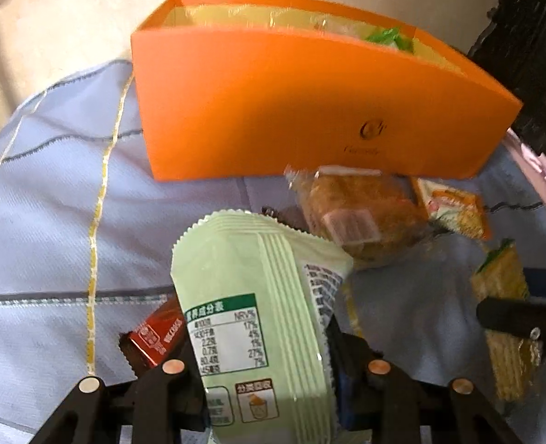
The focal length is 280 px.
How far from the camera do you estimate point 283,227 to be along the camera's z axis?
0.10 metres

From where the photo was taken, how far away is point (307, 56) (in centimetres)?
14.0

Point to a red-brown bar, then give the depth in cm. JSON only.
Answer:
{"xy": [154, 336], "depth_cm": 12.4}

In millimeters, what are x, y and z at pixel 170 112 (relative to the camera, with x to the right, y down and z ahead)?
(-61, -67, 155)

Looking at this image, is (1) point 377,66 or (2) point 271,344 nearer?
(2) point 271,344

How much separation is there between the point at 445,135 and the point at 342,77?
0.390 feet

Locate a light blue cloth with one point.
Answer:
[25,225]

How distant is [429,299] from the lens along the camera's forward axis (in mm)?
170

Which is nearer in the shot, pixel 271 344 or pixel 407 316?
pixel 271 344

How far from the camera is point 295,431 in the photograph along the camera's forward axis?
2.50 inches

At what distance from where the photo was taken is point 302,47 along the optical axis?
13.5 cm

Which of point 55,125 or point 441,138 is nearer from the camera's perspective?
point 441,138

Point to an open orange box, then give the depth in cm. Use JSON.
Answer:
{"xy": [316, 101], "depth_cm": 16.8}

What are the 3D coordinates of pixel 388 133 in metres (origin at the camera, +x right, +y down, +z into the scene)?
(0.088, -0.069, 0.199)

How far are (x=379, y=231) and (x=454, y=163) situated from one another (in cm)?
15.4

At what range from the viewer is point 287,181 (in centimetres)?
21.7

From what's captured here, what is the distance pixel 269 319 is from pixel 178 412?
1.44 inches

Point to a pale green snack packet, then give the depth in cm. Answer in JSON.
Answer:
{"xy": [256, 309], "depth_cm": 7.6}

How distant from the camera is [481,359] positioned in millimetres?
143

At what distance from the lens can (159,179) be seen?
7.77 inches

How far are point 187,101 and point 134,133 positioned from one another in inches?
4.47
